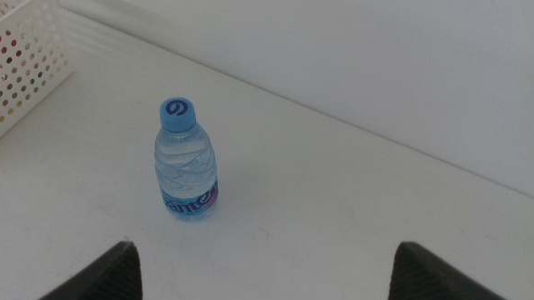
**Operator question: is the bottle @ x=185, y=166 on the right of the gripper? Return a boolean.**
false

